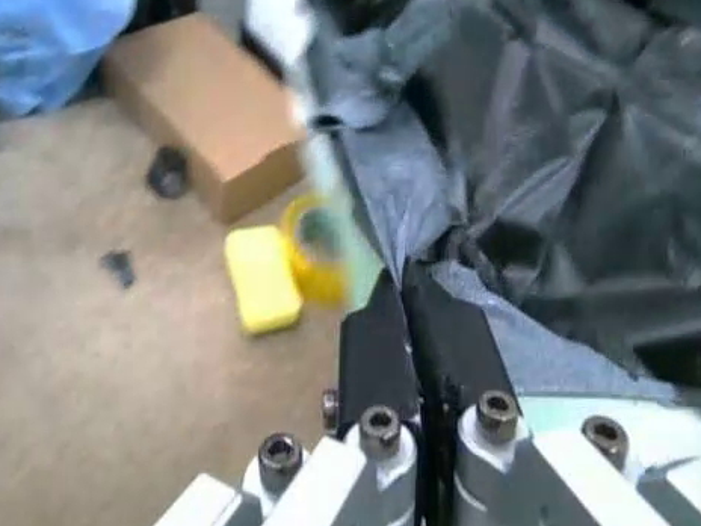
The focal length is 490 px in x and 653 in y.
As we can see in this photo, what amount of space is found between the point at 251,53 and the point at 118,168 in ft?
1.051

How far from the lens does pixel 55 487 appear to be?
1.425ft

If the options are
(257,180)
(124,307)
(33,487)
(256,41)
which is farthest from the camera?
(256,41)

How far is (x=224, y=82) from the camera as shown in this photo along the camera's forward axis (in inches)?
29.48

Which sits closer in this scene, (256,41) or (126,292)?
(126,292)

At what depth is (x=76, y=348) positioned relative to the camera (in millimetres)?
515

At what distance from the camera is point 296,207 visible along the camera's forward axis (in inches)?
26.17

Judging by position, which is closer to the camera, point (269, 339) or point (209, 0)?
point (269, 339)

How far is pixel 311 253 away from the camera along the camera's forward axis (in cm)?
62.3

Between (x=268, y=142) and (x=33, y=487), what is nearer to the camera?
(x=33, y=487)

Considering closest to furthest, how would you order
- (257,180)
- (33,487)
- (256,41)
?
(33,487) < (257,180) < (256,41)

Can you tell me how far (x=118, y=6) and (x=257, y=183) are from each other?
0.803 ft

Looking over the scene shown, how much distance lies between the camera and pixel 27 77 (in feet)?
2.191

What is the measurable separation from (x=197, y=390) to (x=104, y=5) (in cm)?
39.1

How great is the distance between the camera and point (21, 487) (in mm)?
427

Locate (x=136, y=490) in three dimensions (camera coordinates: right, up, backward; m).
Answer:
(-0.202, -0.161, -0.451)

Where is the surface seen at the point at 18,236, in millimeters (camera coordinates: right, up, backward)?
(-392, 23, -572)

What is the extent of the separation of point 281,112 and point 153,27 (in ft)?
0.810

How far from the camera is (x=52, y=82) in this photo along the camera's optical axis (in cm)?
68.2

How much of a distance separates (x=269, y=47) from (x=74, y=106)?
318mm

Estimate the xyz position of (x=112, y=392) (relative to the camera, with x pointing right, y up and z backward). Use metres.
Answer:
(-0.247, -0.100, -0.499)

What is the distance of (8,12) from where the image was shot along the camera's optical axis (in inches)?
25.06

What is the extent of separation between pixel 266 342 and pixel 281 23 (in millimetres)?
437
